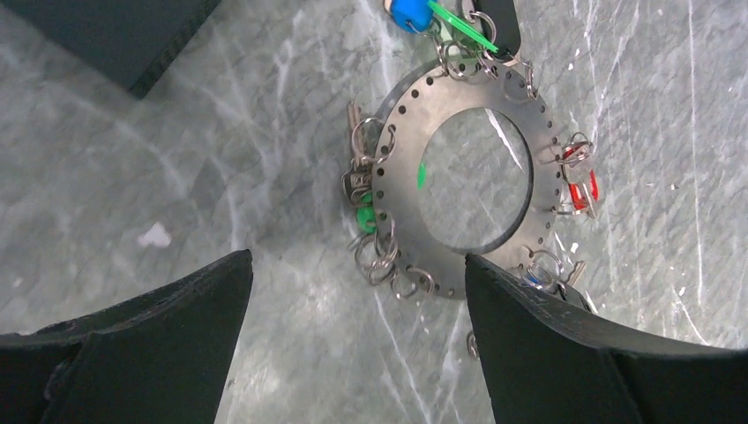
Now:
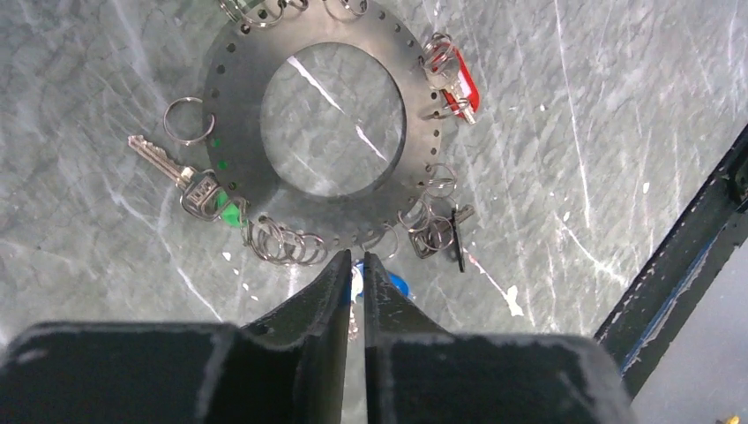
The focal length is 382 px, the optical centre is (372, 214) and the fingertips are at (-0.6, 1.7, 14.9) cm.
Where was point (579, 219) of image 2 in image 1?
[692, 296]
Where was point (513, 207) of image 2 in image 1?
[639, 275]
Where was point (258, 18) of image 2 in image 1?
[458, 69]
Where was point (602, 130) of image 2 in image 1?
[719, 213]
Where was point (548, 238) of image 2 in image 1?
[664, 310]
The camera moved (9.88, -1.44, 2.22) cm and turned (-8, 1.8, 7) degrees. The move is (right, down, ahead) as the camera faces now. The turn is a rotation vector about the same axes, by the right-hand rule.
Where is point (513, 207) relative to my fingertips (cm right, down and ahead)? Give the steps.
In image 1: (639, 275)
Lens distortion: small
Corrected for the turn = (639, 275) rotated by (8, -1.8, -7) degrees = (622, 189)
Parallax in x = 622 - 513 = 109 px
Pixels from centre = 622 - 372 = 250 px
Depth = (focal length * move right - pixels from centre * move ahead) / parallax = (382 * 9.88 - 250 * 2.22) / 109 = (3774.16 - 555) / 109 = 3219.16 / 109 = 29.5 cm
Right of the camera = (x - centre x) * depth / focal length = (513 - 372) * 29.5 / 382 = 10.9 cm
Down from the camera = (y - centre y) * depth / focal length = (207 - 214) * 29.5 / 382 = -0.5 cm
From the fingertips = (right, down, depth) - fingertips = (10.9, -0.5, 29.5) - (-0.6, 1.7, 14.9) = (11.5, -2.2, 14.6) cm
Between the fingers? no
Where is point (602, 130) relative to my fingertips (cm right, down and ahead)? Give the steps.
In image 1: (719, 213)
Lens distortion: small
Corrected for the turn = (719, 213) rotated by (8, -1.8, -7) degrees = (698, 119)
Parallax in x = 698 - 602 = 96 px
Pixels from centre = 698 - 372 = 326 px
Depth = (focal length * move right - pixels from centre * move ahead) / parallax = (382 * 9.88 - 326 * 2.22) / 96 = (3774.16 - 723.72) / 96 = 3050.44 / 96 = 31.8 cm
Right of the camera ≈ 19.4 cm
Down from the camera ≈ -7.1 cm
From the fingertips = (right, down, depth) - fingertips = (19.4, -7.1, 31.8) - (-0.6, 1.7, 14.9) = (20.0, -8.8, 16.9) cm
Between the fingers? no
